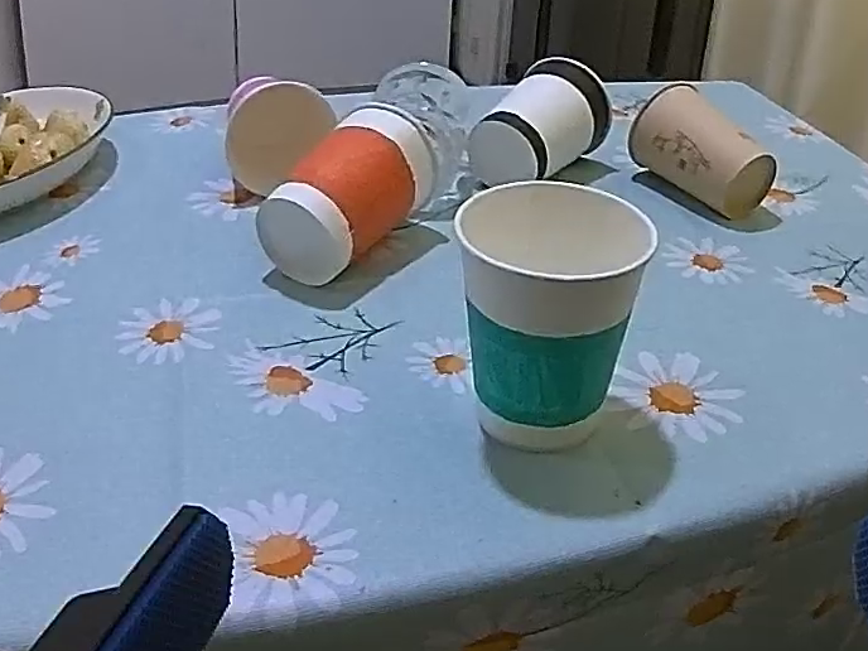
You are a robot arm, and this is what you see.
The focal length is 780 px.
<question>To bring the tan cup @ [680, 134] to the daisy-print cloth @ [463, 623], should the robot move it toward the left or the right side of the image?
A. right B. left</question>
<answer>B</answer>
<question>Robot gripper fingers open to 4 inches: is the tan cup @ [680, 134] too wide to fit between them?
A. Yes B. No</question>
<answer>B</answer>
<question>In this wrist-camera shot, is the teal-sleeved paper cup @ [540, 367] to the right or the left of the tan cup @ [680, 134]?
A. right B. left</question>
<answer>B</answer>
